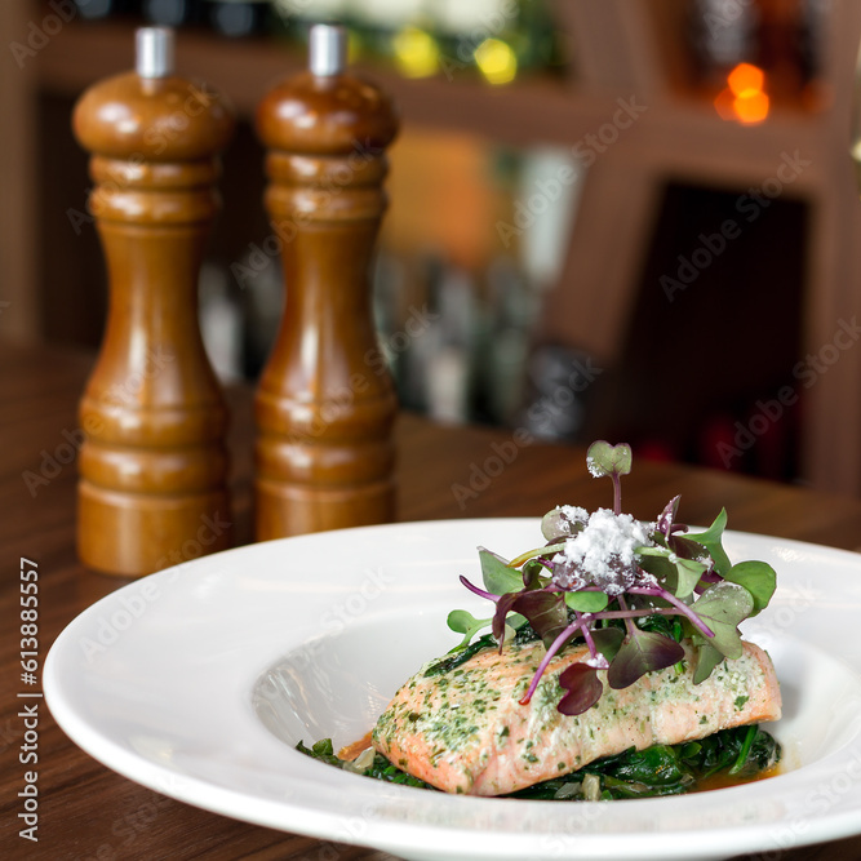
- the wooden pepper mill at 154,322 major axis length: 19.9 centimetres
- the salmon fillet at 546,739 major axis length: 11.6 centimetres
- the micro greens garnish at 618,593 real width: 9.3 centimetres
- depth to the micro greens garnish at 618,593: 63.4 centimetres
